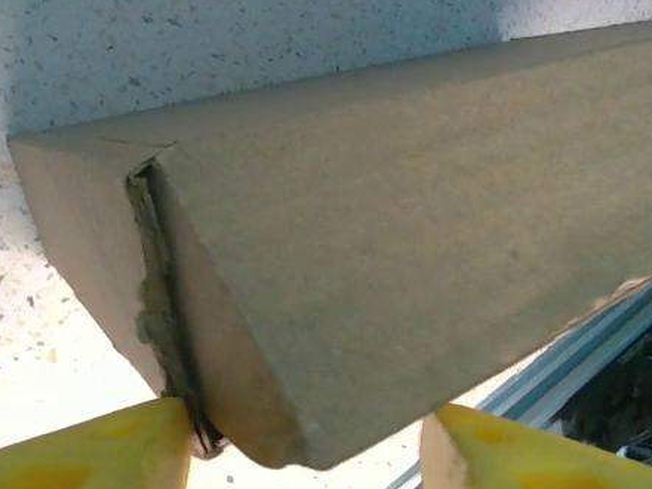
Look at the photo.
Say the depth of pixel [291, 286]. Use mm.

Close to 85 mm.

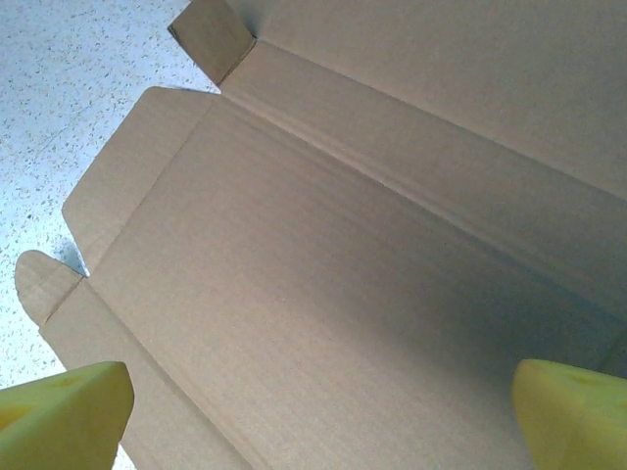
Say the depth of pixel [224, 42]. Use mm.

Close to 265 mm.

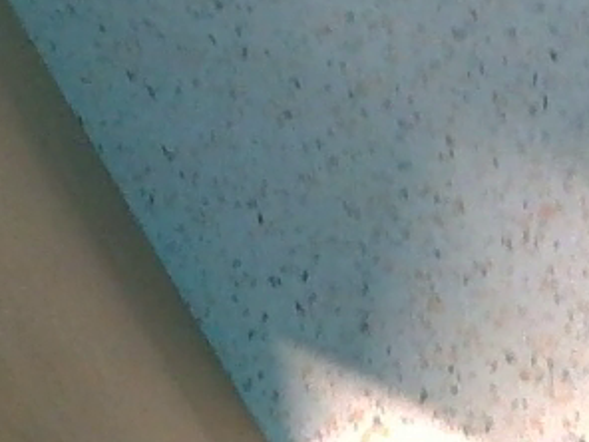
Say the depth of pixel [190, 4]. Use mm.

Close to 273 mm.

